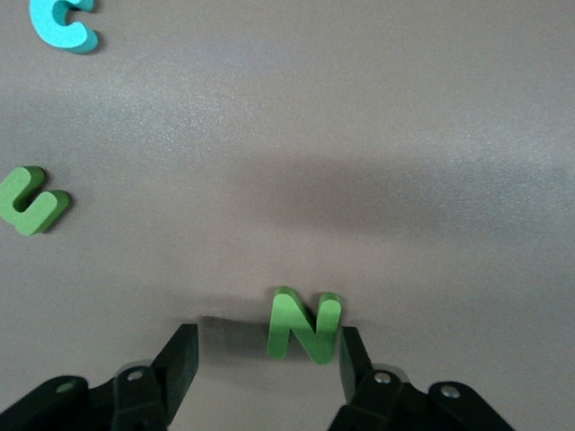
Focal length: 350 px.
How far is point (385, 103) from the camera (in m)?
0.14
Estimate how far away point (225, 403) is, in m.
0.17
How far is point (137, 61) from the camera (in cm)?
14.2
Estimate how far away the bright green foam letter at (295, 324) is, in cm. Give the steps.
Real size ≈ 2.8 cm
Edge pixels: (271, 321), (337, 330)
Size in the image = √((337 - 271)² + (330 - 321)²) = 67 px
Distance from the camera = focal length × real size / size in the image = 350 × 2.8 / 67 = 14.6 cm
